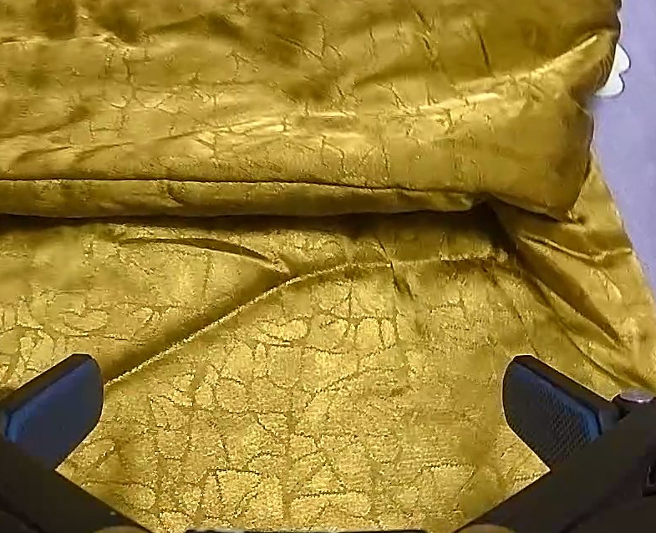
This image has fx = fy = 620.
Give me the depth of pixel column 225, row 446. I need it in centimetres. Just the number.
19.0
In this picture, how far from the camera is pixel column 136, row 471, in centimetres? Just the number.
18.4
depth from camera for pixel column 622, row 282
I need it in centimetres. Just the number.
22.5
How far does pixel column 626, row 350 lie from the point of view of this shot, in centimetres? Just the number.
20.8
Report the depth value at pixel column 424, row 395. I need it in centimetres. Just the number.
20.3
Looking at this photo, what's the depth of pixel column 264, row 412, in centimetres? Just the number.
19.7
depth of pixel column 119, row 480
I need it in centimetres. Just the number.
18.2
